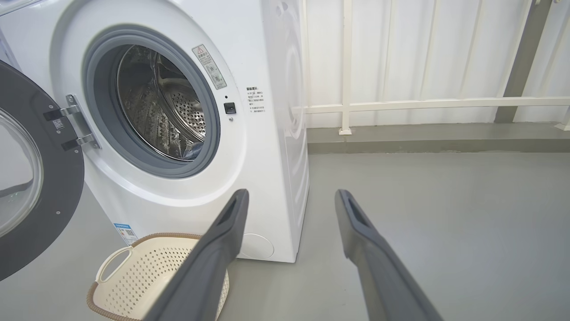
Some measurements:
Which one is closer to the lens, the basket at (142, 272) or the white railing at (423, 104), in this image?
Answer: basket
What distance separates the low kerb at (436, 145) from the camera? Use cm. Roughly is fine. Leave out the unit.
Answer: 109
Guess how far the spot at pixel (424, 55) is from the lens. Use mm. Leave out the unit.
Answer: 1017
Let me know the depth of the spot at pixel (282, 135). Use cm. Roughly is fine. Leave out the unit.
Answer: 46
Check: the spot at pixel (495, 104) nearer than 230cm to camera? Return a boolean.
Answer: True
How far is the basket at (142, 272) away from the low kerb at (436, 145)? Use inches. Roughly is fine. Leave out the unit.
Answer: 51
